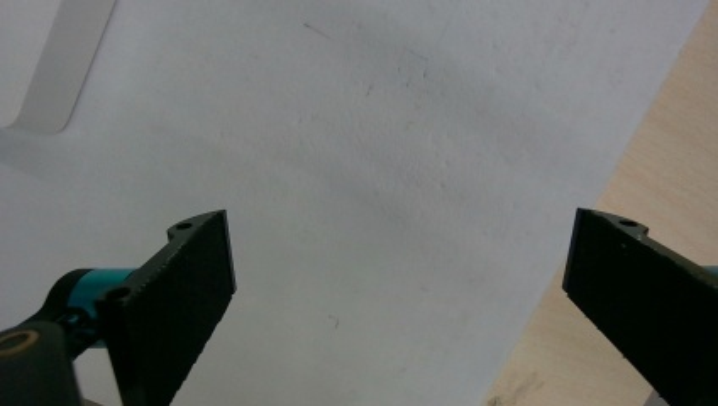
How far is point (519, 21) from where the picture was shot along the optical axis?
0.193 metres

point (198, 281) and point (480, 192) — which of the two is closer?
point (198, 281)

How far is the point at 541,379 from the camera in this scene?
0.815 feet

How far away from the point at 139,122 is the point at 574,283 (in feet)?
0.663

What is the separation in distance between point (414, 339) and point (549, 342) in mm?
101

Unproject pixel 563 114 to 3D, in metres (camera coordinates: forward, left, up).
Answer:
(0.202, -0.113, 0.049)

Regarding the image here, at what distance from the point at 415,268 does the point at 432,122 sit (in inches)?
3.20

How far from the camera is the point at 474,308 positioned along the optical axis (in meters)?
0.215

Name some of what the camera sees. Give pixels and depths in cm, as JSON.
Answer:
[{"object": "strip", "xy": [53, 76], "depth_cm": 16.4}]

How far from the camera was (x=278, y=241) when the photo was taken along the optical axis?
0.660 ft

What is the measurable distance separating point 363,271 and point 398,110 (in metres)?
0.090

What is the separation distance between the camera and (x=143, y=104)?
18.7cm

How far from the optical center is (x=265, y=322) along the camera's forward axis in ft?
0.681

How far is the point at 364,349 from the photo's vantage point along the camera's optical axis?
21.4 cm

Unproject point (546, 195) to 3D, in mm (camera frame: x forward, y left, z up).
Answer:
(208, -106, 4)

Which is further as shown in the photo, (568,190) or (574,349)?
(574,349)

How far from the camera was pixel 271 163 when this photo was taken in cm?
19.5

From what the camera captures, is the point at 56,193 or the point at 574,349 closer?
the point at 56,193
